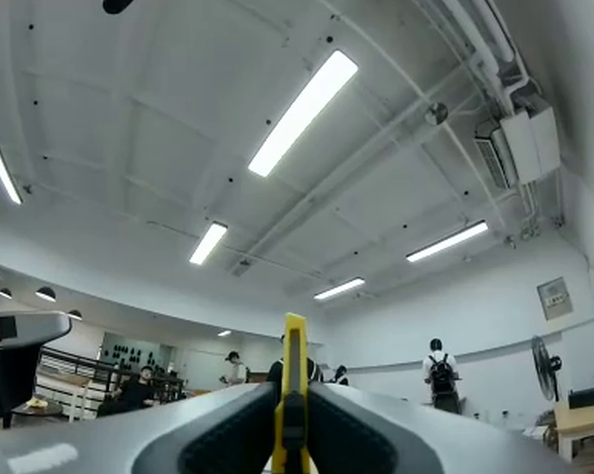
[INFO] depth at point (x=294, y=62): 2.03 metres.
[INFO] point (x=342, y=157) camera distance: 2.86 metres.
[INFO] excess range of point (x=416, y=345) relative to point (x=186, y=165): 1.07 metres.
